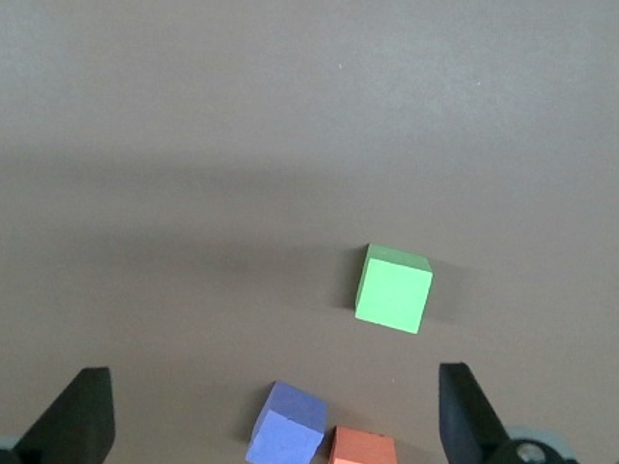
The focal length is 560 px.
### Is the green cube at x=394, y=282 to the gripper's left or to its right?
Right.

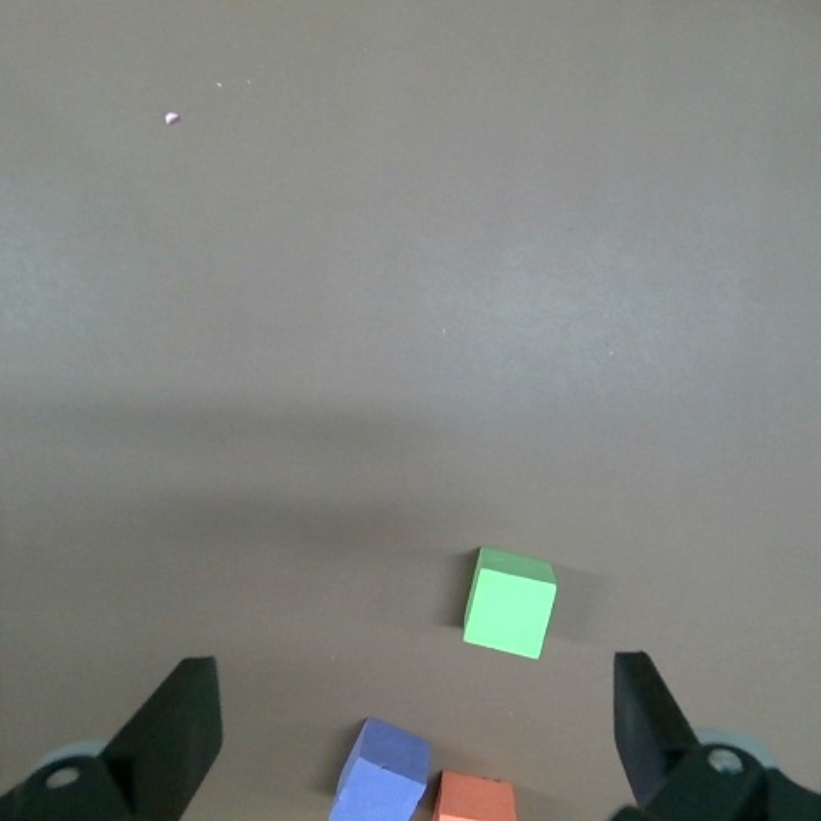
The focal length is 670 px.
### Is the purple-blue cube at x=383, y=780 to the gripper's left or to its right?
Left.

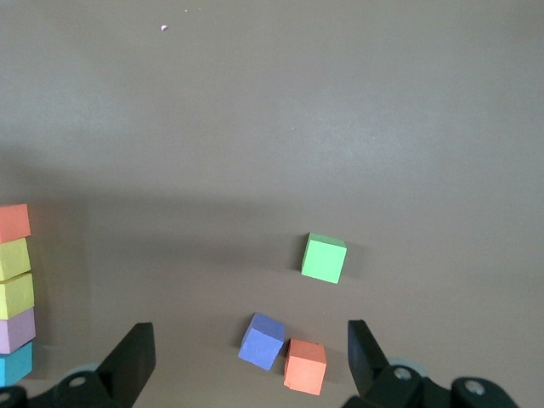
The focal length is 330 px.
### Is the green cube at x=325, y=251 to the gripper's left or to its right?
Right.

